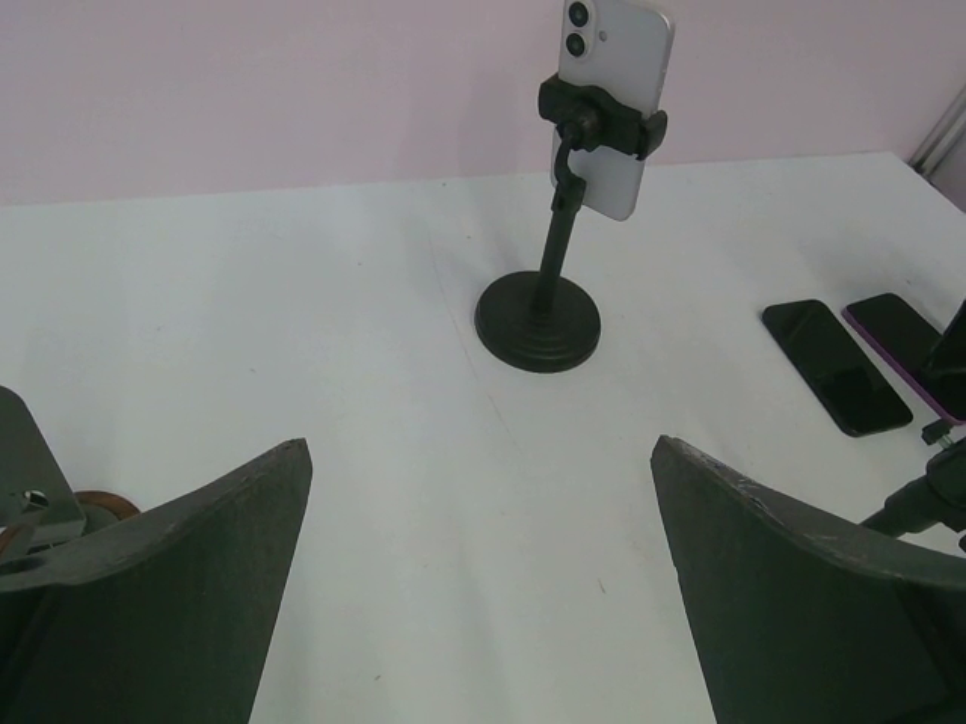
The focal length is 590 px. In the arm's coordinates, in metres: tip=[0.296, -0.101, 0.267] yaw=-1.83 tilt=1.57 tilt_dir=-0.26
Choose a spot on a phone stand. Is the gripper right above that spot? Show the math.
Phone stand: pixel (539, 314)
Going straight down, the gripper lands at: (444, 671)
Gap right in the picture ~ 0.070 m
Gap up in the picture ~ 0.280 m
Picture right, in the arm's axes = (cos(yaw), sin(yaw)) = (cos(-1.83), sin(-1.83)) = (-0.256, -0.967)
Picture up, in the arm's axes = (-sin(yaw), cos(yaw)) = (0.967, -0.256)
Move = gap right * picture right + gap up * picture up = 0.070 * (-0.256, -0.967) + 0.280 * (0.967, -0.256) = (0.253, -0.139) m
Goal = tip + move = (0.296, -0.101) + (0.253, -0.139) = (0.549, -0.240) m
Distance to move = sqrt(0.253**2 + (-0.139)**2) = 0.289 m
Lined up (within 0.02 m)? 0.289 >= 0.02, so no
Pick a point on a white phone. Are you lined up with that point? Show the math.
White phone: pixel (627, 58)
Going straight down, the gripper lands at: (444, 671)
Gap right in the picture ~ 0.087 m
Gap up in the picture ~ 0.279 m
Picture right, in the arm's axes = (cos(yaw), sin(yaw)) = (cos(-1.83), sin(-1.83)) = (-0.256, -0.967)
Picture up, in the arm's axes = (-sin(yaw), cos(yaw)) = (0.967, -0.256)
Move = gap right * picture right + gap up * picture up = 0.087 * (-0.256, -0.967) + 0.279 * (0.967, -0.256) = (0.248, -0.156) m
Goal = tip + move = (0.296, -0.101) + (0.248, -0.156) = (0.544, -0.257) m
Distance to move = sqrt(0.248**2 + (-0.156)**2) = 0.293 m
Lined up (within 0.02 m)? 0.293 >= 0.02, so no
